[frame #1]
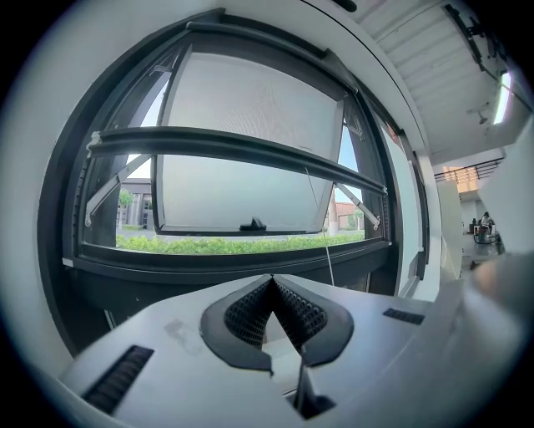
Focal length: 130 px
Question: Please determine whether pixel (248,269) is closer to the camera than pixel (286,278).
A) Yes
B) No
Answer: B

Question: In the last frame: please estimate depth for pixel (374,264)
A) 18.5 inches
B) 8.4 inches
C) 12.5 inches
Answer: C

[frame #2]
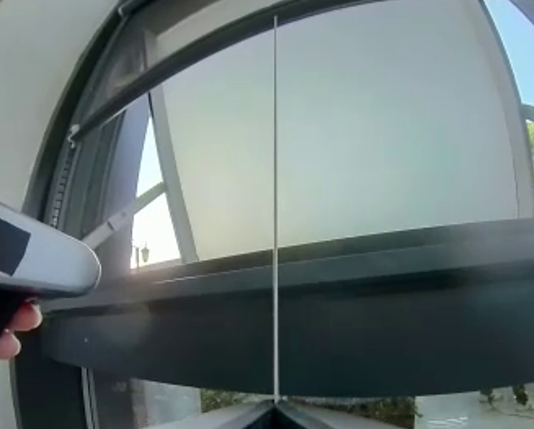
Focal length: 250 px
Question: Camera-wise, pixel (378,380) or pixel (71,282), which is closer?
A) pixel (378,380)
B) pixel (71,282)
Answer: B

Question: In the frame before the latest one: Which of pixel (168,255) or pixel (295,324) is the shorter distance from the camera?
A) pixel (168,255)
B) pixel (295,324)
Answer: B

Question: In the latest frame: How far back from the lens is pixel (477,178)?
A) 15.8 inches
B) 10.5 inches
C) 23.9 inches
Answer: A

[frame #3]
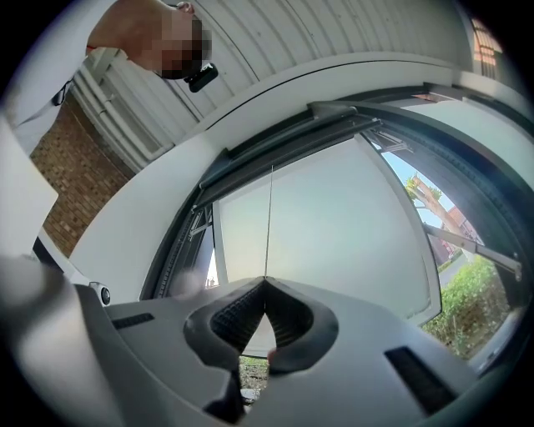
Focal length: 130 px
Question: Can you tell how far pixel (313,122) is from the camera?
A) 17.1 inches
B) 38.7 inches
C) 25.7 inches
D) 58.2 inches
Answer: A

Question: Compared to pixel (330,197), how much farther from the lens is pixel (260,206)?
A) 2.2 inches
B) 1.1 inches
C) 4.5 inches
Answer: C

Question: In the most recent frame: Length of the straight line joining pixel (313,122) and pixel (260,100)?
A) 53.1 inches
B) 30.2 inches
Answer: B

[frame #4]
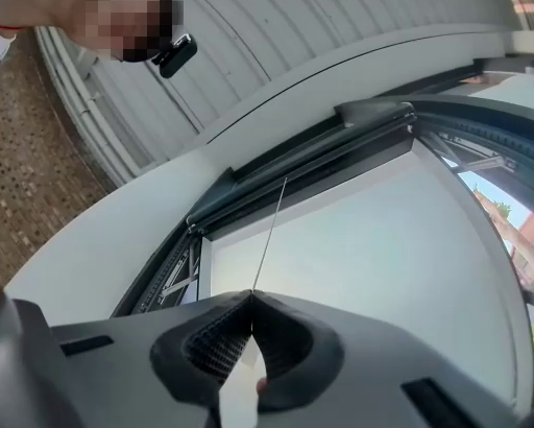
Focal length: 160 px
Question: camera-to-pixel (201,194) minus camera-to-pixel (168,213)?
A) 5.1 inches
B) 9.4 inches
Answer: B

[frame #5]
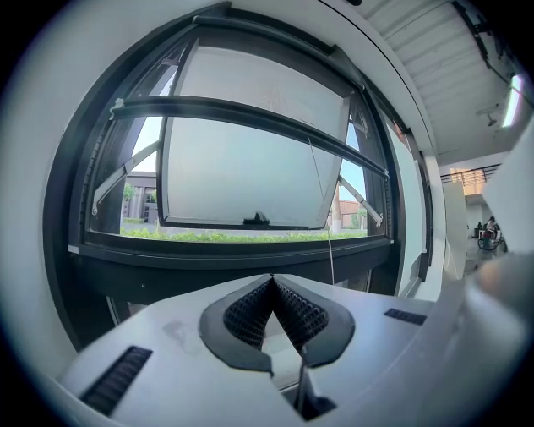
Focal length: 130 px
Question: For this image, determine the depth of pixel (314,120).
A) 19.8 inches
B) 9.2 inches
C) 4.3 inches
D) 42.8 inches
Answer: A

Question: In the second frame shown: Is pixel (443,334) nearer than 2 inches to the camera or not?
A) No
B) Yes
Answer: A

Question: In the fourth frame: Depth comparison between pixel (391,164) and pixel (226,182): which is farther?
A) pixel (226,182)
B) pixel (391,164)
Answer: A

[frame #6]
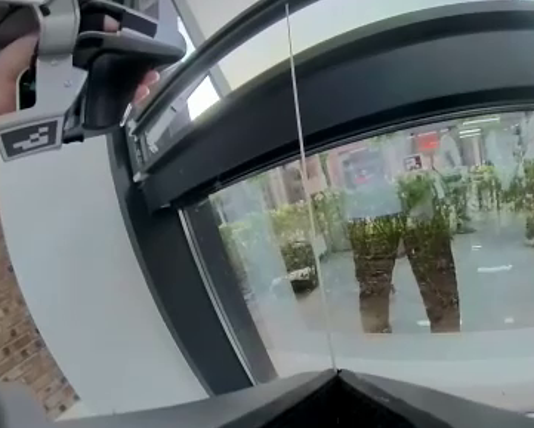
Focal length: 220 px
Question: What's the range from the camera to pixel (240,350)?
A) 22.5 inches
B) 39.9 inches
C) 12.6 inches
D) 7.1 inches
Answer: A

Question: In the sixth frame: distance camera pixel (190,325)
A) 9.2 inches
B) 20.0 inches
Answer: B

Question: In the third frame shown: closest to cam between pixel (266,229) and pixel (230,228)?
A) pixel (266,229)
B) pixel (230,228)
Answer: A

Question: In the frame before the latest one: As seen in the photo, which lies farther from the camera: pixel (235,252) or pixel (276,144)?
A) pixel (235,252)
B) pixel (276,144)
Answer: B

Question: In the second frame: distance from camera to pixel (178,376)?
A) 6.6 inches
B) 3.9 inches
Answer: A

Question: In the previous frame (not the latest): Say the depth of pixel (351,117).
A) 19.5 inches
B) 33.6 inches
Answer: A

